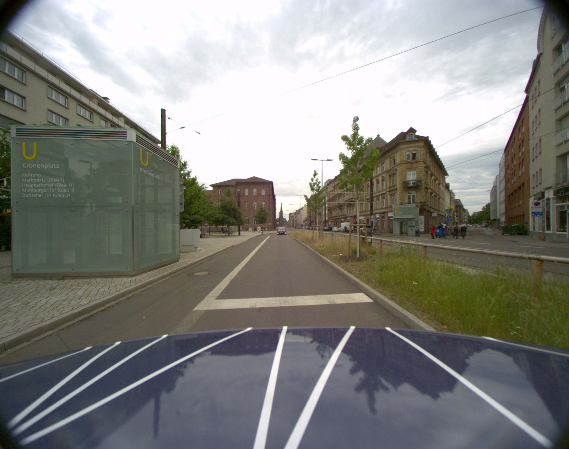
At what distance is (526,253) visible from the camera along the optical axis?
11.2 metres

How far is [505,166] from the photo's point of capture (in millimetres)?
42507

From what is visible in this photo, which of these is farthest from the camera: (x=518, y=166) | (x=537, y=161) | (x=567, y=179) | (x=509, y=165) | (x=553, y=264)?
(x=509, y=165)

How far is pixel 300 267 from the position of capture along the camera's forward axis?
806 cm

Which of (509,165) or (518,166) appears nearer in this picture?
(518,166)

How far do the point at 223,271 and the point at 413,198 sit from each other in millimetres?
35242

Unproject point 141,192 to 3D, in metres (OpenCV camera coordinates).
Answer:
(-4.54, -1.08, 6.28)

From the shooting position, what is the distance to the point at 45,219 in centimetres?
575

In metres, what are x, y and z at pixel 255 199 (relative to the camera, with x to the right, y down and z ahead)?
(-10.14, -9.13, 68.08)

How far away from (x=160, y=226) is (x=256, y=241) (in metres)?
14.0

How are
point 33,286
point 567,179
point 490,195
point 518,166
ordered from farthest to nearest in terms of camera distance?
point 490,195 → point 518,166 → point 567,179 → point 33,286

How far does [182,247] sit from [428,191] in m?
39.4

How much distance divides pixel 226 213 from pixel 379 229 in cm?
2887

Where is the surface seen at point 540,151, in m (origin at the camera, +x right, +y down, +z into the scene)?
(25.51, -7.52, 20.01)

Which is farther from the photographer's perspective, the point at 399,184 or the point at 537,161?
the point at 399,184

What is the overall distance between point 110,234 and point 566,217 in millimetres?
28592

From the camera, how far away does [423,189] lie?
32.3m

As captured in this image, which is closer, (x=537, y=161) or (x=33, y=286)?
(x=33, y=286)

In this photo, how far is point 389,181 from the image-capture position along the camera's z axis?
3721 centimetres

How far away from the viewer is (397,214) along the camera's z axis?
29.0m

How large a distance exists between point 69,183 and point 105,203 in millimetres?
1118

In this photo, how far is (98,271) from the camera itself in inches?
227

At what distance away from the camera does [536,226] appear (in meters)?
21.3
